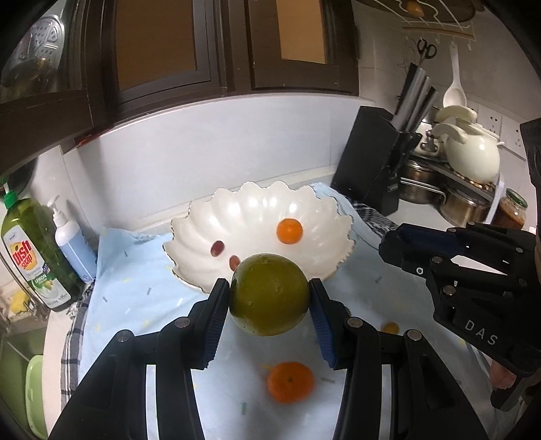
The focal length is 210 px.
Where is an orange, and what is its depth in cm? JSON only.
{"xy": [290, 382], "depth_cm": 15.1}
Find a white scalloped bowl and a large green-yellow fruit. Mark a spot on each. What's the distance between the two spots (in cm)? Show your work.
White scalloped bowl: at (243, 219), depth ≈ 40.0 cm
Large green-yellow fruit: at (269, 300), depth ≈ 9.3 cm
Difference across the image ≈ 7.2 cm
Depth difference = 40.0 − 9.3 = 30.7 cm
Total distance = √(difference across the image² + depth difference²) = √(7.2² + 30.7²) = 31.5 cm
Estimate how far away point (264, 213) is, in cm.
40.5
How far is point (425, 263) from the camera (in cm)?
9.5
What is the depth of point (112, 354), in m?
0.050
